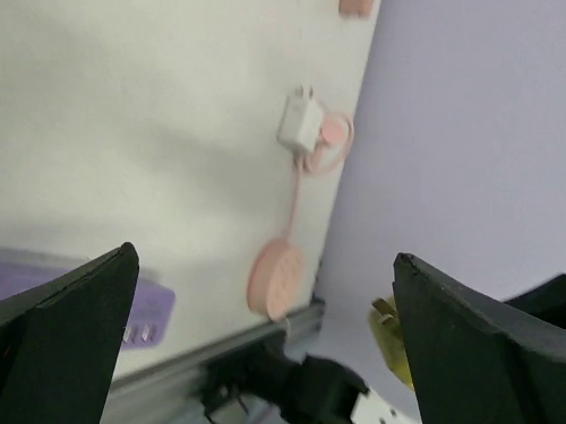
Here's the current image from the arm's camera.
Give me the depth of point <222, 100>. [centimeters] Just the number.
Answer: 41.4
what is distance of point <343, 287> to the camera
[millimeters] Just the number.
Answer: 844
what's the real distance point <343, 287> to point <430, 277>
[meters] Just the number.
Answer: 0.742
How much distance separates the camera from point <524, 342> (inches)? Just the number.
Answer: 3.0
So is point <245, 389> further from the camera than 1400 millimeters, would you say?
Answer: No.
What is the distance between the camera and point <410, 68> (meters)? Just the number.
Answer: 0.808
